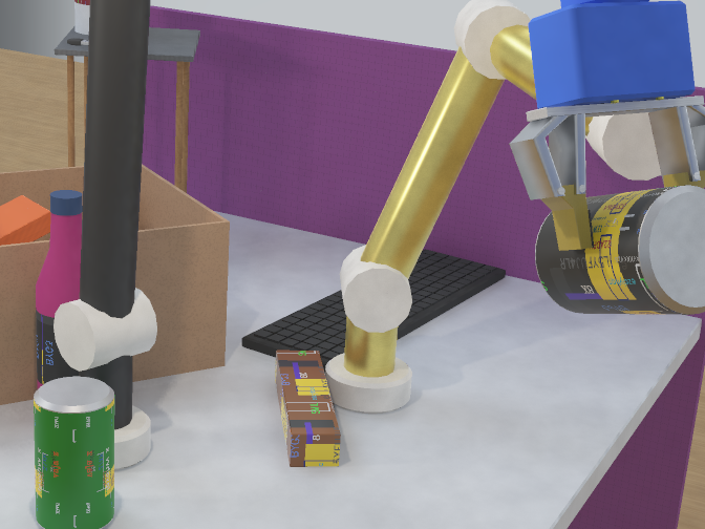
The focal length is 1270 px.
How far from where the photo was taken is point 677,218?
2.352ft

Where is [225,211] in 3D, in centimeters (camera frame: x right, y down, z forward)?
(-19.7, -8.2, 197.4)

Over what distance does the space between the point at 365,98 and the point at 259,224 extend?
10.53 inches

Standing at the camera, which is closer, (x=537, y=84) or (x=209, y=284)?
(x=537, y=84)

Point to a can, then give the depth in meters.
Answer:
[75, 453], 1.049 meters

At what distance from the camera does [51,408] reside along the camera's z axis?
1.039 m

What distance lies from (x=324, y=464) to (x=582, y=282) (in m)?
0.520

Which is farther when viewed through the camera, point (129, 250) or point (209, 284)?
point (209, 284)

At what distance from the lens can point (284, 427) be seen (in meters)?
1.275

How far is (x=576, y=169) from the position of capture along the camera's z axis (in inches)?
29.04

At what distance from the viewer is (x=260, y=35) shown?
1861 mm

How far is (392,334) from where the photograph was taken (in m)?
1.338

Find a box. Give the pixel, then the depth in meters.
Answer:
(306, 409), 1.258 meters

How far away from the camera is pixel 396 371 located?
4.467ft

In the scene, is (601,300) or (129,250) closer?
(601,300)

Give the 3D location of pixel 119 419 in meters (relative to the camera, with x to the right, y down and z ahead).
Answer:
(-0.218, 0.145, 1.191)

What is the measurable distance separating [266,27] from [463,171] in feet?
1.185

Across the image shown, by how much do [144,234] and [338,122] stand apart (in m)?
0.578

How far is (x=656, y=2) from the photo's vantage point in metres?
0.754
